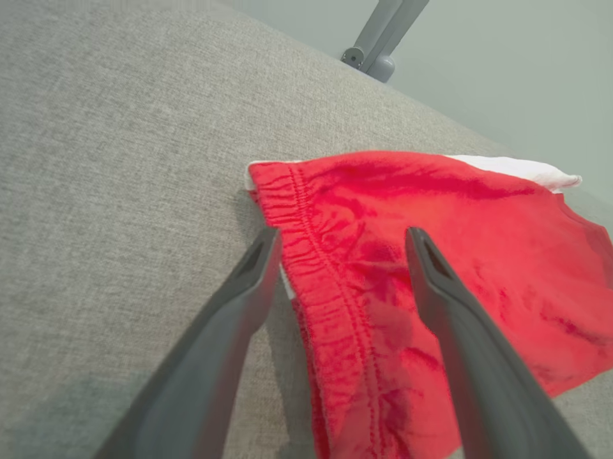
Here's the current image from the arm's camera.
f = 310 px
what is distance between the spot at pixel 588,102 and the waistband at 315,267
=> Looks like 72.5 centimeters.
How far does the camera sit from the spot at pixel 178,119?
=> Approximately 15.6 centimeters.
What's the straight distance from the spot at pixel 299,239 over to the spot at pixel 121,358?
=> It's about 7.5 centimeters.
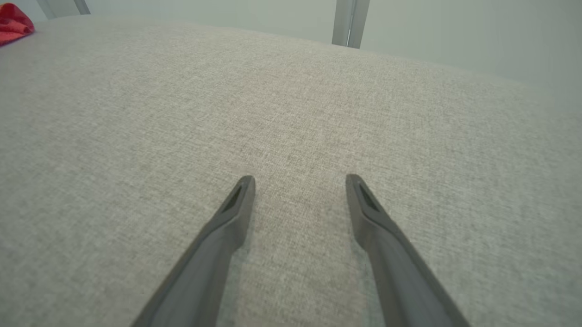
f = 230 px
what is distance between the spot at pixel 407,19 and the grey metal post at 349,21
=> Looks like 12.7 centimeters.
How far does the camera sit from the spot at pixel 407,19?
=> Approximately 48.5 centimeters.
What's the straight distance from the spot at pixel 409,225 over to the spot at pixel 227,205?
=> It's about 8.0 centimeters.
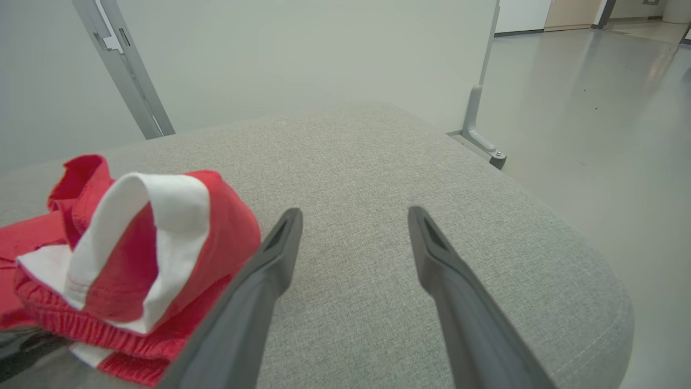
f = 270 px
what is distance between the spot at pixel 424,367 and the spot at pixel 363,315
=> Looks like 4.8 centimeters.
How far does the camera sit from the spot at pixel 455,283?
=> Approximately 7.2 centimeters.
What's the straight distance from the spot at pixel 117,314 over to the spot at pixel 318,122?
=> It's about 34.5 centimeters.
